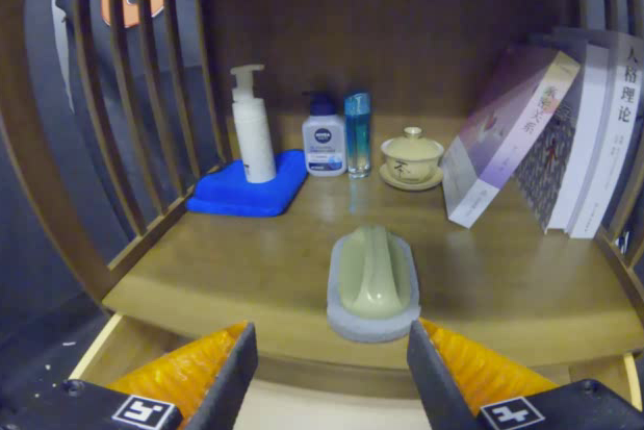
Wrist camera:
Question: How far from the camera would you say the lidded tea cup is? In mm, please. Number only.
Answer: 405

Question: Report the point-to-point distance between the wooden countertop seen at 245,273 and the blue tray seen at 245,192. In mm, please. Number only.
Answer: 140

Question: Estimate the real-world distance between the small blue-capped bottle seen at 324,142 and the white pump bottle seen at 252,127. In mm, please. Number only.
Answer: 102

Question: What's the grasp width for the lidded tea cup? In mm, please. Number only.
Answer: 75

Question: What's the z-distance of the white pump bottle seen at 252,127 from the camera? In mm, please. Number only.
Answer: 427

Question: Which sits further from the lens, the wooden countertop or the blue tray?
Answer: blue tray

